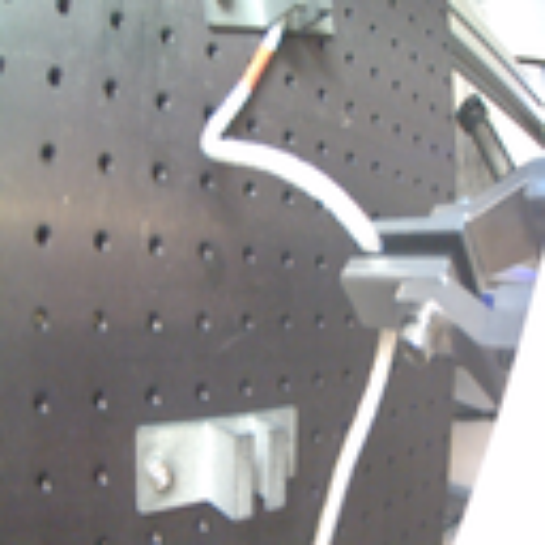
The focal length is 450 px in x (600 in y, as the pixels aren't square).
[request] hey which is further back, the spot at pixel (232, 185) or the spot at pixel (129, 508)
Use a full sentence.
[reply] Comparing the spot at pixel (129, 508) and the spot at pixel (232, 185), the more distant object is the spot at pixel (232, 185).
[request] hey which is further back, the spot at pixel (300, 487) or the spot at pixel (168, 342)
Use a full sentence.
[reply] Comparing the spot at pixel (168, 342) and the spot at pixel (300, 487), the more distant object is the spot at pixel (300, 487).
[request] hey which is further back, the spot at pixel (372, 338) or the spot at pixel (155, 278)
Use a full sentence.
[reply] Comparing the spot at pixel (155, 278) and the spot at pixel (372, 338), the more distant object is the spot at pixel (372, 338).
